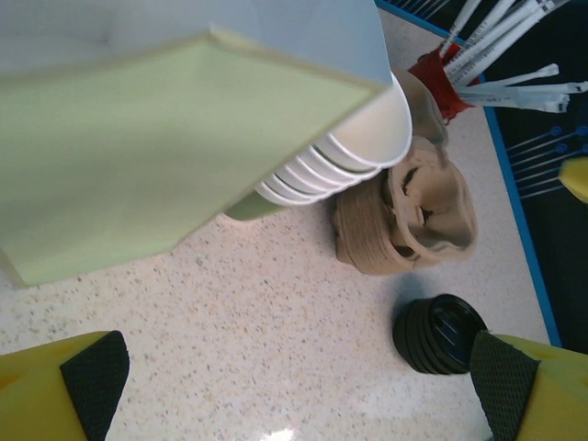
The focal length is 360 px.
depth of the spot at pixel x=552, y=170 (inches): 27.9
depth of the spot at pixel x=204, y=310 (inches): 12.8
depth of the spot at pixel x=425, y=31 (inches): 27.6
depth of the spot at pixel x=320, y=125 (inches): 4.7
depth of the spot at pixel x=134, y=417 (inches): 10.8
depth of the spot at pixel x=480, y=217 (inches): 24.9
